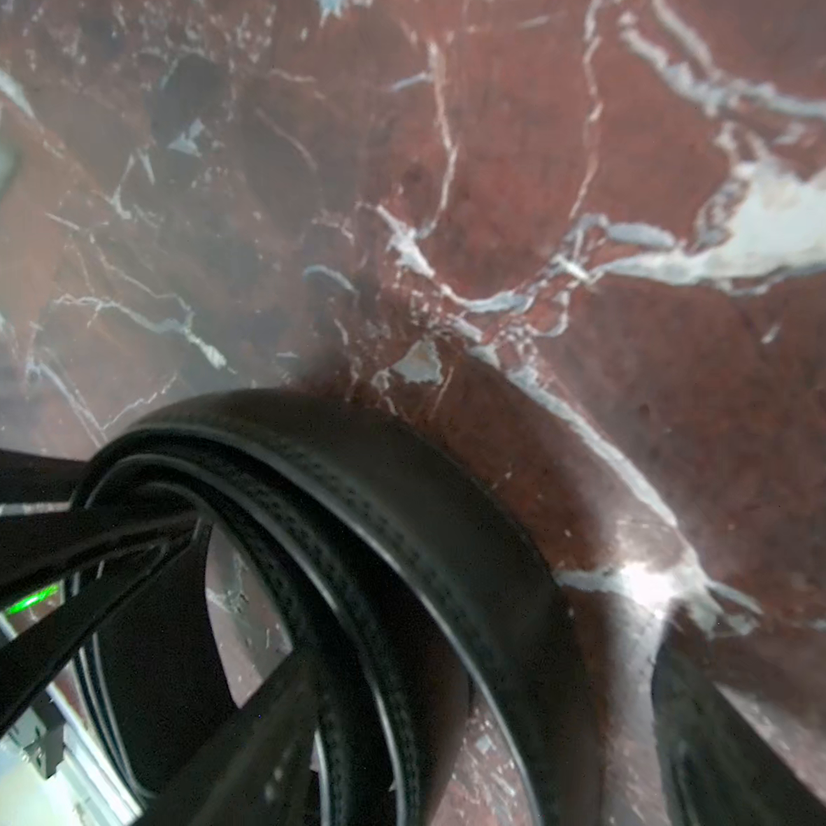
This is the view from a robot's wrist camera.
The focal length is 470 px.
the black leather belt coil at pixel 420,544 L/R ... Left.
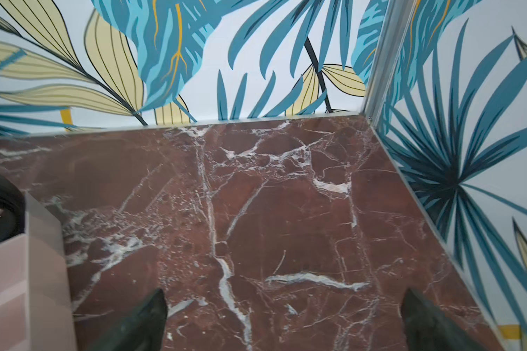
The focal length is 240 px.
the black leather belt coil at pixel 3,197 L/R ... Left.
